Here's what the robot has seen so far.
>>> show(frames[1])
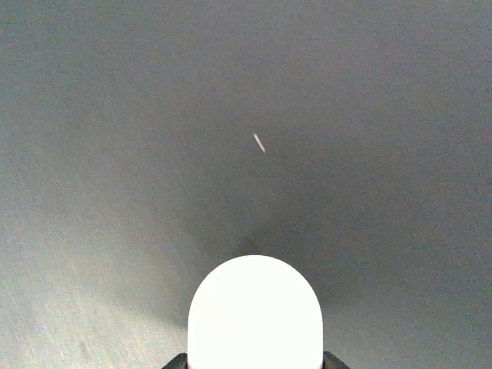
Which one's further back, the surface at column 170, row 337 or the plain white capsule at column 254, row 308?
the surface at column 170, row 337
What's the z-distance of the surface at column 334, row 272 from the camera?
5.1 inches
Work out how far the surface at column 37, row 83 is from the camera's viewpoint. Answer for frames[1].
5.0 inches
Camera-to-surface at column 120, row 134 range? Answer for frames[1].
5.0 inches
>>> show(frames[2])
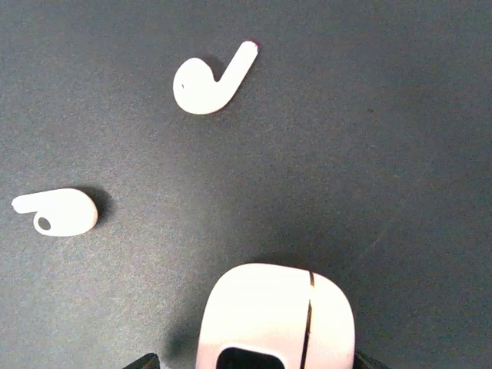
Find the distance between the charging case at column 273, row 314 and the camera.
3.6 inches
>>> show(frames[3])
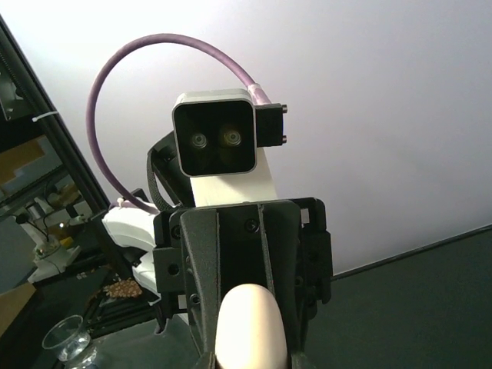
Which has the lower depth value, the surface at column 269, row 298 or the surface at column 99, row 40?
the surface at column 269, row 298
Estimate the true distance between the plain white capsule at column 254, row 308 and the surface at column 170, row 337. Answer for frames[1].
2.1 inches
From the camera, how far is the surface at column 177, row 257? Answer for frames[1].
4.9 inches
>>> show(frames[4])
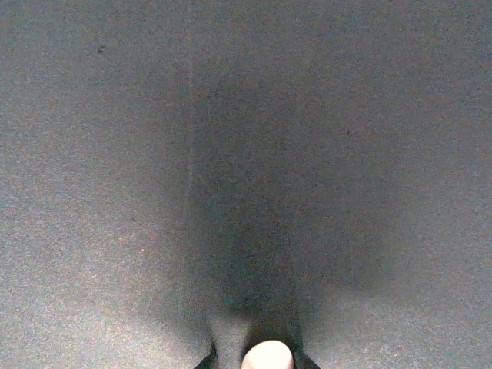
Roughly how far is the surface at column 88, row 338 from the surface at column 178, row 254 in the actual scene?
1.6 inches
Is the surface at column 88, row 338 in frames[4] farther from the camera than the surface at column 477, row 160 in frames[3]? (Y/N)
N
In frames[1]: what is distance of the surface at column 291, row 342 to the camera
3.4 inches
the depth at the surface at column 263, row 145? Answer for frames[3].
7.2 inches
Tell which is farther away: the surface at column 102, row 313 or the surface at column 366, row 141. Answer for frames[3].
the surface at column 102, row 313
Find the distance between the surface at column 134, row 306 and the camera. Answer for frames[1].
4.8 inches
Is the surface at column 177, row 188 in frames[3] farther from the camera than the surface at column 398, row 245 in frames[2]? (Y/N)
Y
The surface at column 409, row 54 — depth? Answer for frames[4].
3.7 inches
